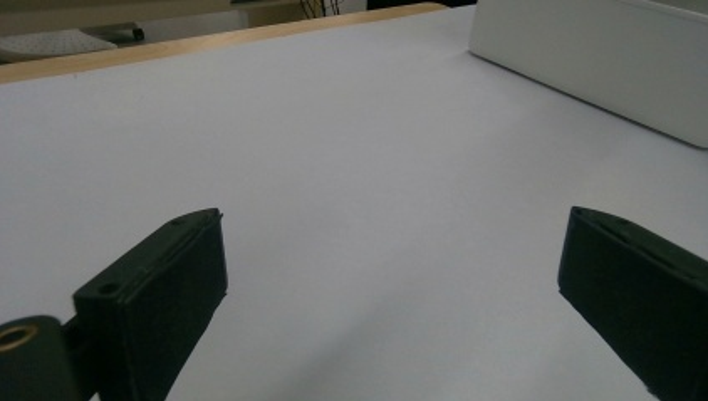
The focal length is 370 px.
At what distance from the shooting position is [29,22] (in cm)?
104.1

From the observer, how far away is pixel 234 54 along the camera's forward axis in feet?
1.206

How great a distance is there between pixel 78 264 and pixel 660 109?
441 millimetres

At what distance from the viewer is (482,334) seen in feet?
0.541

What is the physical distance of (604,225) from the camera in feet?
0.261

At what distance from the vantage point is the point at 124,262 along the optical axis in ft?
0.218

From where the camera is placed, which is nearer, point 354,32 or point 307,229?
point 307,229

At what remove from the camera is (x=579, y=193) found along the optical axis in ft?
0.827

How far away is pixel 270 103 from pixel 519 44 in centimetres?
27.0

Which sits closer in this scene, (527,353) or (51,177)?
(527,353)

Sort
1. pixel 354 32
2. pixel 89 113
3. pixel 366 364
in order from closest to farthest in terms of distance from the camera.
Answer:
pixel 366 364 < pixel 89 113 < pixel 354 32

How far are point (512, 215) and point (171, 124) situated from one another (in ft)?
0.801

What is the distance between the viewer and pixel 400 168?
0.829 feet

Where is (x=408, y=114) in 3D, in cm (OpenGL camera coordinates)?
(4.6, 7.3, -31.0)

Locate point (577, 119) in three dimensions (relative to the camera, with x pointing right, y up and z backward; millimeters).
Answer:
(208, 75, -335)

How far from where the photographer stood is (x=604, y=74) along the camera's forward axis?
33.7 centimetres

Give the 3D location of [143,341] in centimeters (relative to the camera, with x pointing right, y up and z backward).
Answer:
(-3.6, -2.4, -6.2)

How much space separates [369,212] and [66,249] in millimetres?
157

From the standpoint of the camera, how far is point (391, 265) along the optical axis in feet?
0.621

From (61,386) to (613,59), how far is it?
420mm

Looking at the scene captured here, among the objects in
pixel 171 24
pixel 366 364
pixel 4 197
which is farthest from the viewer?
pixel 171 24

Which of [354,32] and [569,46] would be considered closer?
[569,46]

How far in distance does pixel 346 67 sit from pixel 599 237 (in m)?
0.329
